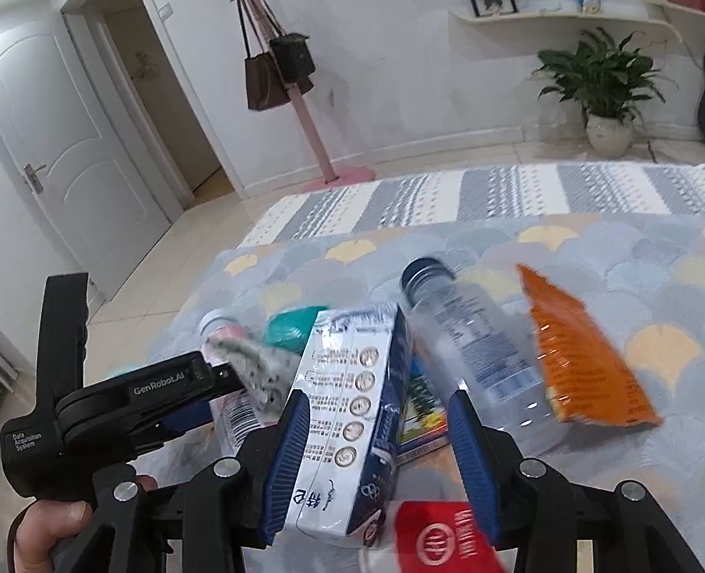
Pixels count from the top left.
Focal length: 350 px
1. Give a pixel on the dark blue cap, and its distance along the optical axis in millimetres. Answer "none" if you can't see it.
(427, 275), 246mm
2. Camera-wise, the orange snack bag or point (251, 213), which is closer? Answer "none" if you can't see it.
orange snack bag
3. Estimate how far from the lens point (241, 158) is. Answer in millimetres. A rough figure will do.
1840
